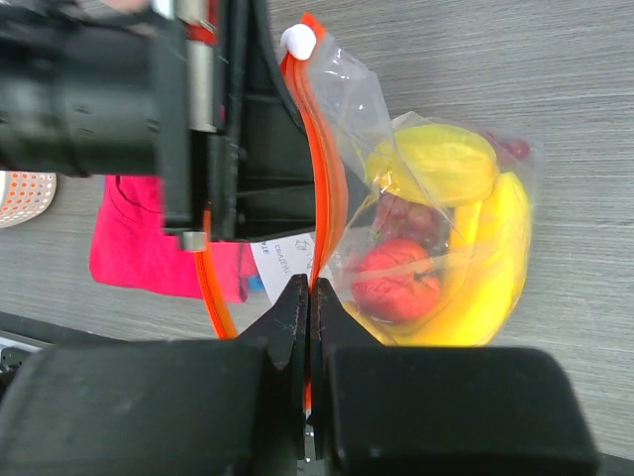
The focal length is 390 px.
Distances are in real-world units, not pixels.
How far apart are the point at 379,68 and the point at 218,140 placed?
28.6cm

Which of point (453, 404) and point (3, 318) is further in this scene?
point (3, 318)

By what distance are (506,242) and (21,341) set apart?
2.251ft

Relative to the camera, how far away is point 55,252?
0.558 m

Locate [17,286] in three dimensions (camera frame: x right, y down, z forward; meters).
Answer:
(-0.466, 0.075, 0.594)

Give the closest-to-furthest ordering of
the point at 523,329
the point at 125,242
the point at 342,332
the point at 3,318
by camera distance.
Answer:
the point at 342,332, the point at 523,329, the point at 125,242, the point at 3,318

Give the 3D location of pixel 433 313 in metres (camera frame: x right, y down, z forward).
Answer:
(0.089, 0.059, 0.299)

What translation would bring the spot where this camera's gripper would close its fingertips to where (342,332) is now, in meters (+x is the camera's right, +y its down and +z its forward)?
(0.008, 0.004, -0.061)

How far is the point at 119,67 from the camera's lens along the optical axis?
0.131 meters

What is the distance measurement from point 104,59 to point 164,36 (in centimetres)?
2.9

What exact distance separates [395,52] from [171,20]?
0.302 meters

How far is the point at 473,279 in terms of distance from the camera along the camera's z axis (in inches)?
11.40

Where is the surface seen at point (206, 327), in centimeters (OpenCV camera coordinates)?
(-13.2, 10.6, 45.6)

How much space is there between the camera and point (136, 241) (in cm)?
43.4

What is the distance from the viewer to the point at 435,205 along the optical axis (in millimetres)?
292

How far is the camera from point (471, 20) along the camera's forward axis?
1.130 ft

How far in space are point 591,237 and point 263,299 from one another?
312mm

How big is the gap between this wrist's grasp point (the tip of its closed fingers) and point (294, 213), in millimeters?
43

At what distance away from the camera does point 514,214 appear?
0.277m

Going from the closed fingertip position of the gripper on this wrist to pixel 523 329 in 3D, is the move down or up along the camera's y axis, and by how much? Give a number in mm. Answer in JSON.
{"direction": "down", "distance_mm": 61}

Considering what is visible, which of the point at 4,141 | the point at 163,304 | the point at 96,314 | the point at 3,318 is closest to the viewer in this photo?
the point at 4,141

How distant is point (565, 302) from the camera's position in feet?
1.041

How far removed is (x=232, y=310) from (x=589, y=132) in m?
0.382

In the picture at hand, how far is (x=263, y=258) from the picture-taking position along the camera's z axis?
0.386 meters

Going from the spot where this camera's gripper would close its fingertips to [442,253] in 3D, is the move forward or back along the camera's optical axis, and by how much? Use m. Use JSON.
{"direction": "forward", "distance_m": 0.154}

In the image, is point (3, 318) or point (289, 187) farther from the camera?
point (3, 318)

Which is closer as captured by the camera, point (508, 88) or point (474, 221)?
point (474, 221)
